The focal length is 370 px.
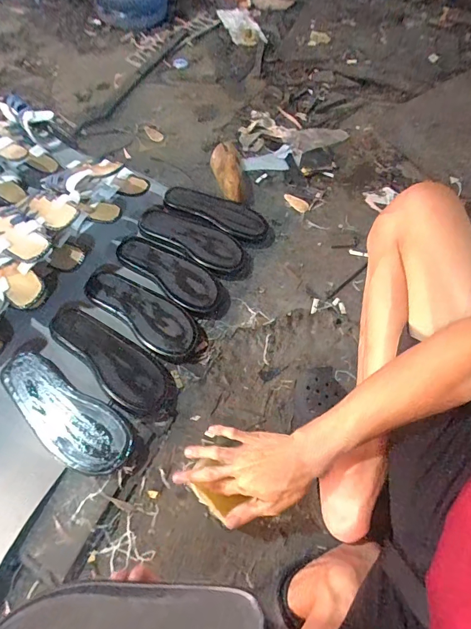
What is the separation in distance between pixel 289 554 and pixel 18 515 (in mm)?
400

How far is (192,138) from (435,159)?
2.376 feet

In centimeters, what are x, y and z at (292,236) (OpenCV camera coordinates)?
(13.4, -18.5, 88.3)

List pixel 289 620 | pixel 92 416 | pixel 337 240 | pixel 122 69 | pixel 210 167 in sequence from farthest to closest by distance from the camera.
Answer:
pixel 122 69 → pixel 210 167 → pixel 337 240 → pixel 92 416 → pixel 289 620

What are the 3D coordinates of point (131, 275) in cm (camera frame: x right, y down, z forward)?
(-21.8, -8.2, 77.8)

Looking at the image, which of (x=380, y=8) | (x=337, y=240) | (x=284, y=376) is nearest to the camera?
(x=284, y=376)

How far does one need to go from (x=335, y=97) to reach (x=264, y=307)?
85.4 cm

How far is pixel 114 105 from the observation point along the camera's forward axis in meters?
1.079

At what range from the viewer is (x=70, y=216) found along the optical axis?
2.275ft

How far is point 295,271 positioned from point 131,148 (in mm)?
594

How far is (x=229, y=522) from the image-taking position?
1.623 ft

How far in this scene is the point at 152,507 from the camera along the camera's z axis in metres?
0.566

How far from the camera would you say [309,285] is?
2.695 feet

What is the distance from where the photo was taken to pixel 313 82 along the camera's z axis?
124.8 centimetres

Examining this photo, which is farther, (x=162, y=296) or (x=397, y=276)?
(x=162, y=296)

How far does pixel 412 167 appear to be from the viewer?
108.0cm

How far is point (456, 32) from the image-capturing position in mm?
1314

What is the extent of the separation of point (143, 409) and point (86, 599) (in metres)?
0.331

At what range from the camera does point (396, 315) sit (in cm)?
50.3

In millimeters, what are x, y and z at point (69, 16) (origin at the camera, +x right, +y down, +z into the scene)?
(-625, -1120, 1402)

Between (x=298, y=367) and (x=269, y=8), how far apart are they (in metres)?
1.507

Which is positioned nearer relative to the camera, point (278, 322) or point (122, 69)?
point (278, 322)

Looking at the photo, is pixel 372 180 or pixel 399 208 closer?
pixel 399 208
